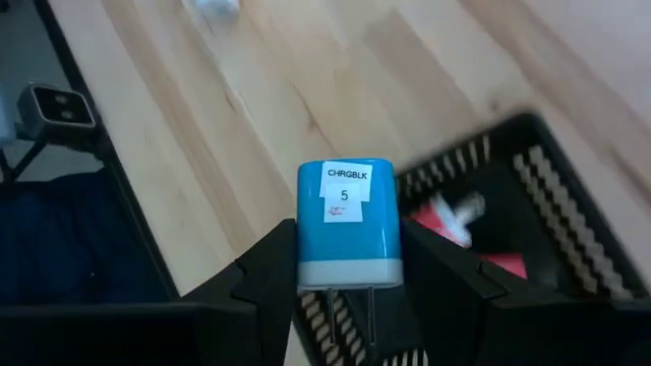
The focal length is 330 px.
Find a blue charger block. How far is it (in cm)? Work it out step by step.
Location: (349, 227)
Endpoints: (348, 158), (350, 288)
Apparent size = √((350 − 348)² + (288 − 158)²) = 130 px
Physical size ≈ 4.1 cm
Depth = focal length × physical size / apparent size = 330 × 4.1 / 130 = 10.4 cm
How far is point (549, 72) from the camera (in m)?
0.188
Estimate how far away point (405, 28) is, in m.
0.220
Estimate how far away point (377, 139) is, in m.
0.227
